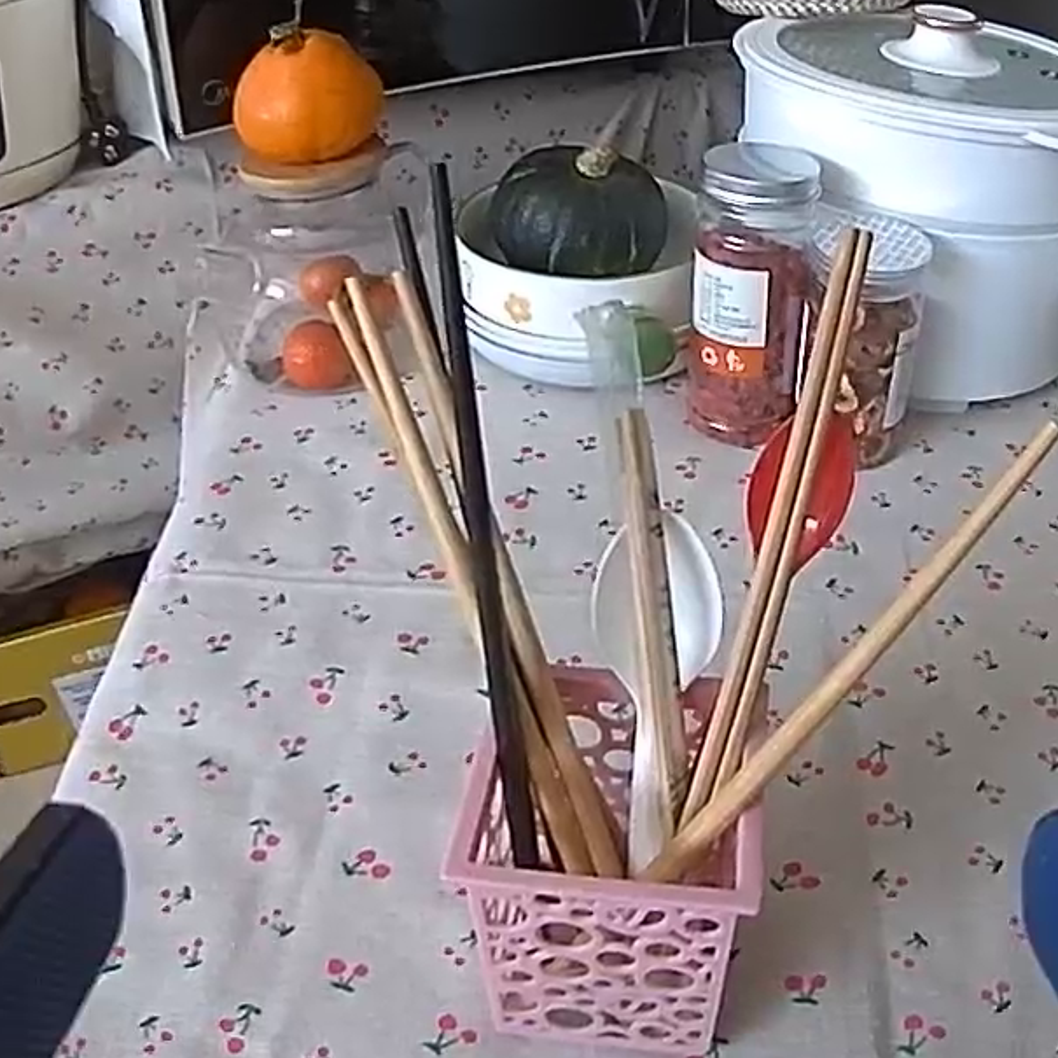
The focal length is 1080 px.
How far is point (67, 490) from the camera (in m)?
0.703
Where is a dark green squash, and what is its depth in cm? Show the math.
Position in the image: (581, 212)
Endpoints: (487, 211), (668, 211)
Span in the image = 668 - 487 = 181 px
Real span ≈ 10.0 cm
Depth = focal length × real span / span in the image = 1080 × 10.0 / 181 = 59.7 cm
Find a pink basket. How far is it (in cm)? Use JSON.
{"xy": [581, 960], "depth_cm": 27.5}
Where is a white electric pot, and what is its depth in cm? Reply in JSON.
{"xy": [980, 133], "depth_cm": 45.9}
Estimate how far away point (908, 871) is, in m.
0.355
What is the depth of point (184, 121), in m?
0.601
